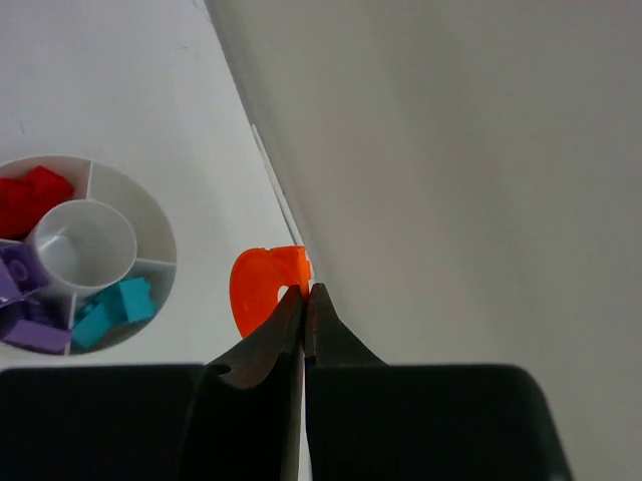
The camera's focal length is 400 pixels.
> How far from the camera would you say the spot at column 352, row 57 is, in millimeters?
467
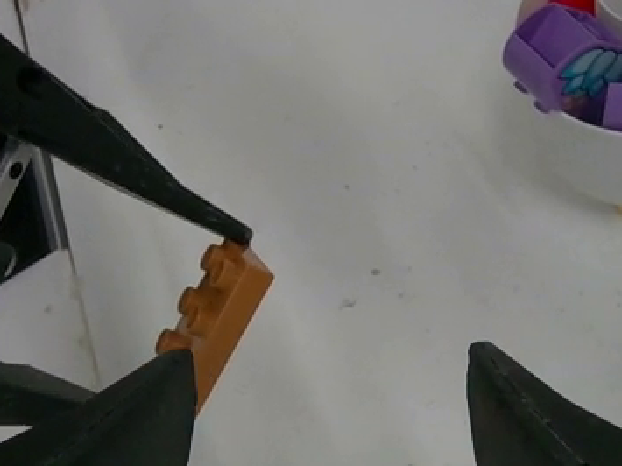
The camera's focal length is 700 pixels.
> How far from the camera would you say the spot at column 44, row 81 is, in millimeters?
198
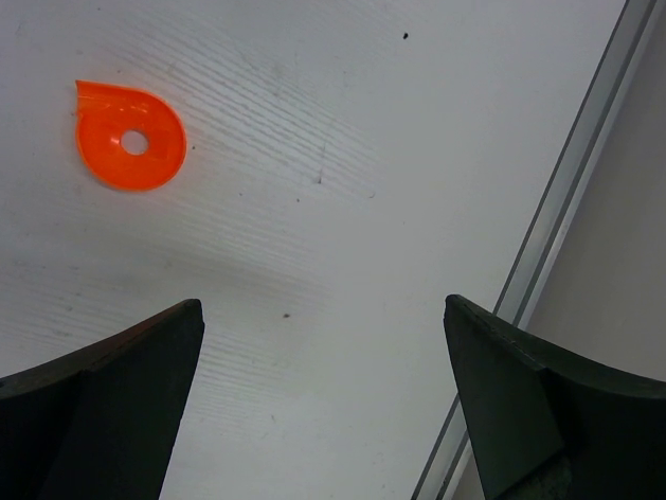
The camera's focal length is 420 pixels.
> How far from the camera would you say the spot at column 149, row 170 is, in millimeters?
202
